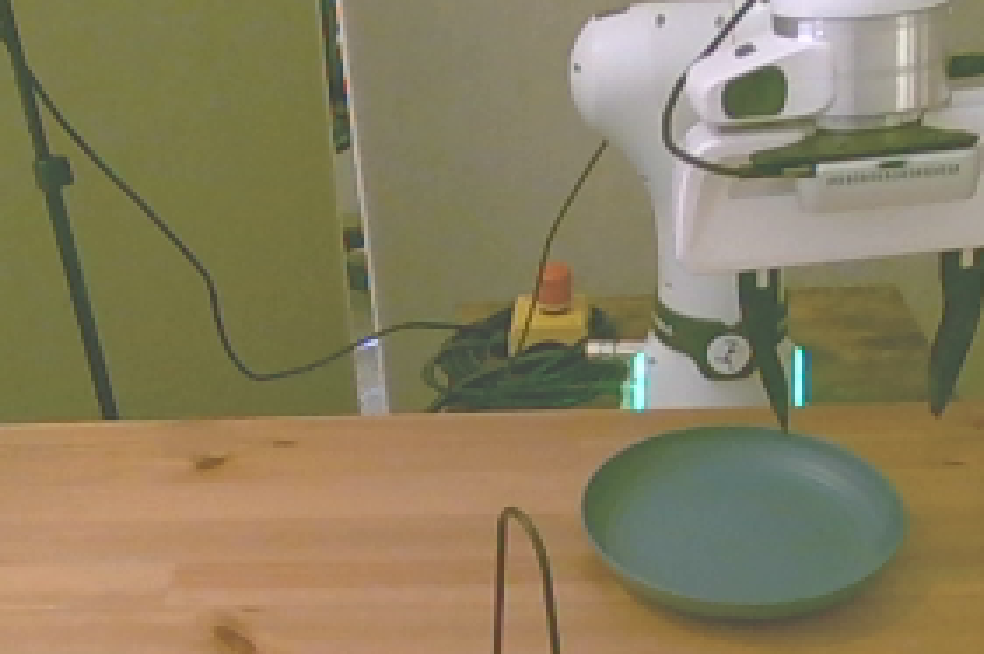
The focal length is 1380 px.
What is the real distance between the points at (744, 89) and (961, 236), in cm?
14.2
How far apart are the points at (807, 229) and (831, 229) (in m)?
0.01
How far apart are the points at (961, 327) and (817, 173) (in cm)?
12.0
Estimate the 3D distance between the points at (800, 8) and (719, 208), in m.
0.10
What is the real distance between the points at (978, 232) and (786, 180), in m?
0.10
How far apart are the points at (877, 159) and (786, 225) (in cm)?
5.5
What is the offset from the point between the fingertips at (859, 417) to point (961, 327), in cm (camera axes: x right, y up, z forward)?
4.5, 4.6, -3.6
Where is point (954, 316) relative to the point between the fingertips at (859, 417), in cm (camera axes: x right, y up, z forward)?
4.1, 5.2, -3.9
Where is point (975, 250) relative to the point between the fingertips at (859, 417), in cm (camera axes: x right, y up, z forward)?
4.6, 8.4, -5.6
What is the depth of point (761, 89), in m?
0.66
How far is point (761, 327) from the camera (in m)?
0.74
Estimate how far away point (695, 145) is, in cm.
68.4
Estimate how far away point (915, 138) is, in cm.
68.0
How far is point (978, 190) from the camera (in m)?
0.70
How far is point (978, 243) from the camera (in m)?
0.71
